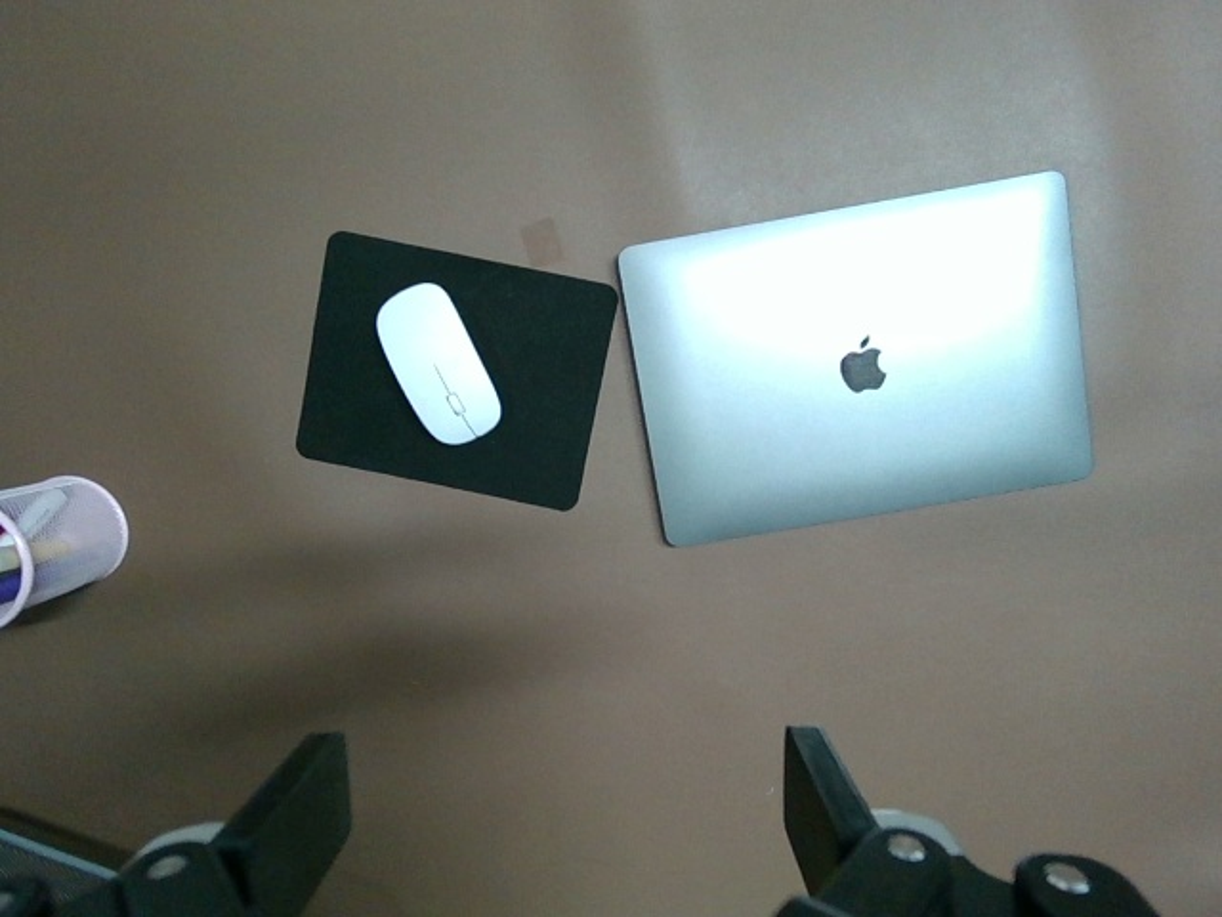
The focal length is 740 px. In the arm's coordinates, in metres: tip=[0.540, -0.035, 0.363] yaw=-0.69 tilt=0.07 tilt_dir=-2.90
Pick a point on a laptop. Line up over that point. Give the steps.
Laptop: pixel (871, 358)
Where the gripper would land: (623, 481)
Gap right in the picture ≈ 0.172 m
Gap up in the picture ≈ 0.084 m
Picture right, in the arm's axes = (cos(yaw), sin(yaw)) = (cos(-0.69), sin(-0.69)) = (0.771, -0.637)
Picture up, in the arm's axes = (-sin(yaw), cos(yaw)) = (0.637, 0.771)
Move = gap right × picture right + gap up × picture up = 0.172 × (0.771, -0.637) + 0.084 × (0.637, 0.771) = (0.186, -0.045) m
New position = tip + move = (0.540, -0.035) + (0.186, -0.045) = (0.726, -0.080) m
Length of the move = √(0.186² + (-0.045)²) = 0.191 m
Already lined up (within 0.02 m)? 0.191 ≥ 0.02, so no
